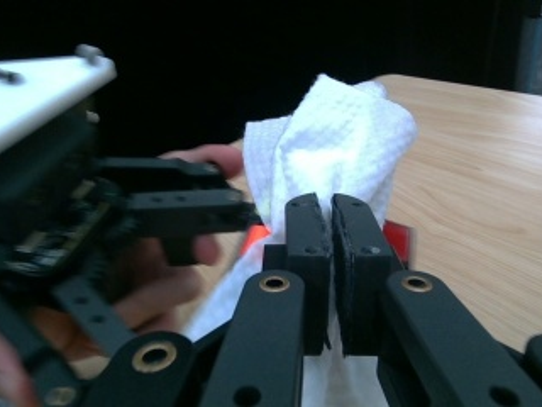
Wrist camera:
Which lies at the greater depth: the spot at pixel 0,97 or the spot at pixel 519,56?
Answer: spot at pixel 519,56
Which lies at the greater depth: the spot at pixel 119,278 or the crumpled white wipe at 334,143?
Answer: spot at pixel 119,278
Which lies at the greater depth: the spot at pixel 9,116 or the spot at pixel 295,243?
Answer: spot at pixel 9,116
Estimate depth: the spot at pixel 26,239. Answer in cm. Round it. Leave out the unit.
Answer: 14
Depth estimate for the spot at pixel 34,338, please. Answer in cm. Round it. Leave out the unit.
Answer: 12
